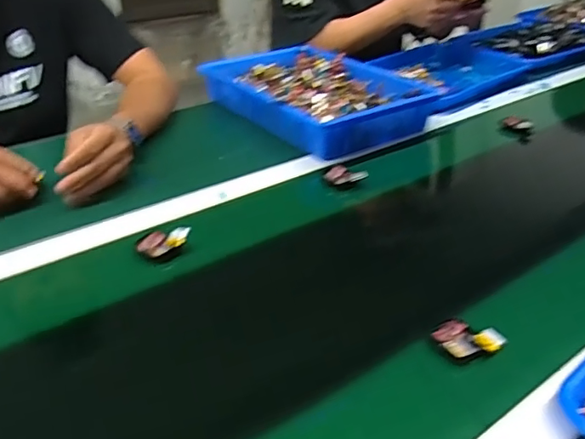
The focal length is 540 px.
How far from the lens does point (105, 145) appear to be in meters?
0.662

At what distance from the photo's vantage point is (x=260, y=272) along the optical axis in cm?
67.3

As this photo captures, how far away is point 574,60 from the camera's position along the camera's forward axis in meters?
1.173

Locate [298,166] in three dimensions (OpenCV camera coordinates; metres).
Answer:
(0.009, -0.075, 0.763)

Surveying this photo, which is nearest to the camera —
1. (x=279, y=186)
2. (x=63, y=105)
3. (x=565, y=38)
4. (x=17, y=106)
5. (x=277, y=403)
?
(x=277, y=403)

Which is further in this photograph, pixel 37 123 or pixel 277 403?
pixel 37 123

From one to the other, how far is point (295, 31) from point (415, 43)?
0.420 metres

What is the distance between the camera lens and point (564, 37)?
119.9 cm

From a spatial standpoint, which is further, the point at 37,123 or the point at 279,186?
the point at 37,123

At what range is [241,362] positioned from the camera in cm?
65.9

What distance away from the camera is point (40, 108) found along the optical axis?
0.897 meters

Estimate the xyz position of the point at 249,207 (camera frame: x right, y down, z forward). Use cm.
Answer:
(-5.4, -1.6, 68.4)

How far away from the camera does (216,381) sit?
0.655m

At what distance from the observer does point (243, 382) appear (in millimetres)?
653

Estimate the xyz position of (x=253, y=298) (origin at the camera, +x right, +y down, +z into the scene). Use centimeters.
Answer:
(-4.8, 9.8, 67.0)

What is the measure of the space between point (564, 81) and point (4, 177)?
3.395 ft

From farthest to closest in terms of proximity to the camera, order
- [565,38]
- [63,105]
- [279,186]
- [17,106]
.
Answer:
[565,38] → [63,105] → [17,106] → [279,186]

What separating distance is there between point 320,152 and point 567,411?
0.472 metres

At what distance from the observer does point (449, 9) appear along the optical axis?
1.042 metres

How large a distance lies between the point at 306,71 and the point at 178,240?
483 mm

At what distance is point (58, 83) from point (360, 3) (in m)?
0.635

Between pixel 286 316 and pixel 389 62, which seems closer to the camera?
pixel 286 316

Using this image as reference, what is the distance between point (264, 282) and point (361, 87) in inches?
17.02
